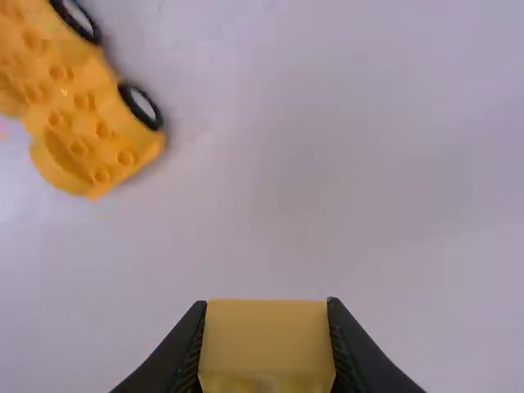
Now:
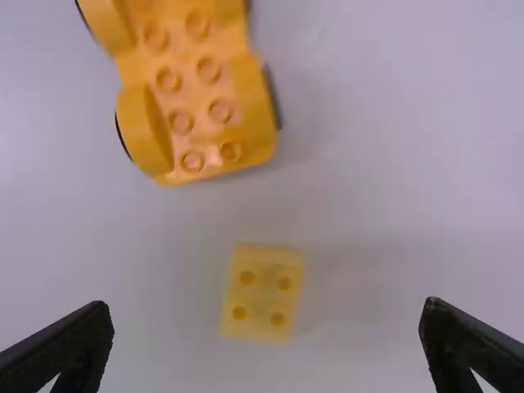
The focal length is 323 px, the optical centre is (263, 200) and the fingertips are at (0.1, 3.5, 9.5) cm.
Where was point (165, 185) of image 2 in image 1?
[96, 198]
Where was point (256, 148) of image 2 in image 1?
[143, 149]
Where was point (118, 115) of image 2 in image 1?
[33, 161]
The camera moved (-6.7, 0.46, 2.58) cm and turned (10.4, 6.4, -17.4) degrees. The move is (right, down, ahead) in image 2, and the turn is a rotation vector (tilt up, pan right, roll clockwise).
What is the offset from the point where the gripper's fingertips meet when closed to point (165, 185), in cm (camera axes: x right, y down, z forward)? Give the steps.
In image 1: (96, 198)
Lens distortion: small
Without the rotation = (96, 198) rotated by (-10.4, -6.4, 17.4) degrees = (47, 199)
Shift in x = 47 - 165 = -118 px
Pixels from centre = 47 - 263 = -216 px
Depth = (focal length * move right - pixels from centre * move ahead) / shift = (323 * (-6.7) - (-216) * 2.58) / (-118) = (-2164.1 - (-557.28)) / (-118) = -1606.82 / (-118) = 13.6 cm
Right of the camera = (x - centre x) * depth / focal length = (165 - 263) * 13.6 / 323 = -4.1 cm
Down from the camera = (y - centre y) * depth / focal length = (185 - 200) * 13.6 / 323 = -0.6 cm
From the fingertips = (right, down, depth) - fingertips = (-4.1, -0.6, 13.6) - (0.1, 3.5, 9.5) = (-4.2, -4.1, 4.1) cm
Is that point where the fingertips would close? no
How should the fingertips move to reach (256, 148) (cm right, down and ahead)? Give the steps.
In image 1: (143, 149)
Lens distortion: small
Without the rotation = (143, 149) rotated by (-10.4, -6.4, 17.4) degrees = (117, 166)
Shift in x = 117 - 256 = -139 px
Pixels from centre = 117 - 263 = -146 px
Depth = (focal length * move right - pixels from centre * move ahead) / shift = (323 * (-6.7) - (-146) * 2.58) / (-139) = (-2164.1 - (-376.68)) / (-139) = -1787.42 / (-139) = 12.9 cm
Right of the camera = (x - centre x) * depth / focal length = (256 - 263) * 12.9 / 323 = -0.3 cm
Down from the camera = (y - centre y) * depth / focal length = (148 - 200) * 12.9 / 323 = -2.1 cm
From the fingertips = (right, down, depth) - fingertips = (-0.3, -2.1, 12.9) - (0.1, 3.5, 9.5) = (-0.4, -5.6, 3.4) cm
Is that point where the fingertips would close? no
